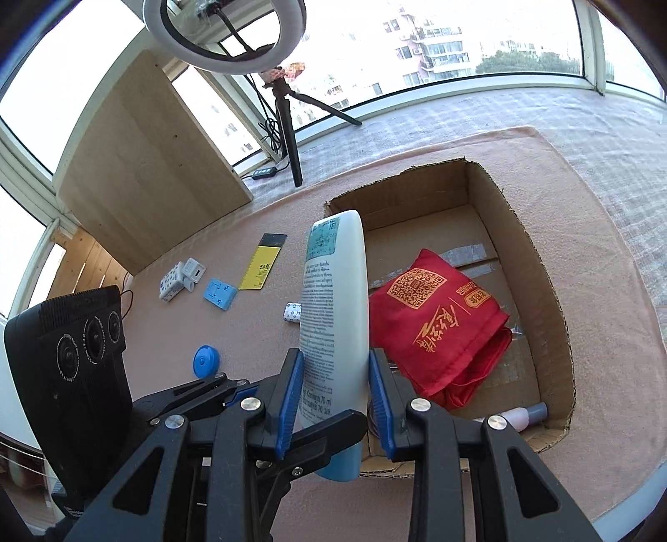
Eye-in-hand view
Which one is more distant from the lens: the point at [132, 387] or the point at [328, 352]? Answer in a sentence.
The point at [132, 387] sits farther back.
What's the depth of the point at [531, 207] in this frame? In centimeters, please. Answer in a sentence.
Its depth is about 22.4 centimeters.
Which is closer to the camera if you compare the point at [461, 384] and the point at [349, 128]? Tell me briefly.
Should be the point at [461, 384].
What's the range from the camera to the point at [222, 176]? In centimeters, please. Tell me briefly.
Depth: 42.8 centimeters.
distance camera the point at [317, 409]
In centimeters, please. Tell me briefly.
Depth: 11.4 centimeters.
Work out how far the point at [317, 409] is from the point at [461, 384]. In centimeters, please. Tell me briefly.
About 10.3 centimeters, straight-line.
